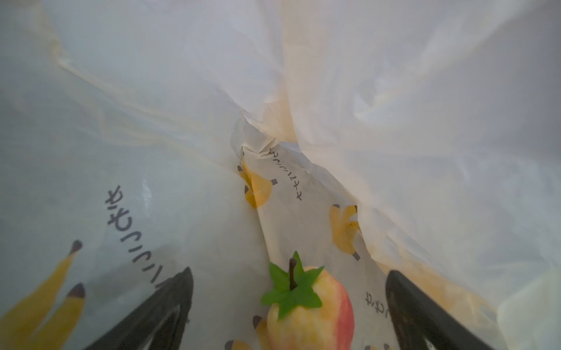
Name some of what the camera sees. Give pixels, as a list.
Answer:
- red-and-yellow toy apple (313, 315)
- plastic bag (394, 121)

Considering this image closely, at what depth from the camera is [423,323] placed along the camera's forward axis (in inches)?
2.74

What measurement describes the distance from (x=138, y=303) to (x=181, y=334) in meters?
0.038

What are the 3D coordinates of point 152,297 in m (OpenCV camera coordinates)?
(-0.050, 0.044, 0.075)

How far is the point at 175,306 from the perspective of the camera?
8.3 cm

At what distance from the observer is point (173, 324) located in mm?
83

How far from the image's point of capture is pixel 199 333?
0.355ft

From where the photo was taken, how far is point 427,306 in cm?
7.0

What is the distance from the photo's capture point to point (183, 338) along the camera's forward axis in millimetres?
104

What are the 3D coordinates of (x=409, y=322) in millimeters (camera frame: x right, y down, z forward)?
(50, 57, 79)

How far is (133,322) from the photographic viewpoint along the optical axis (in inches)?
2.53

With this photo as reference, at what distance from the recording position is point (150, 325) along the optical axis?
6.9 cm
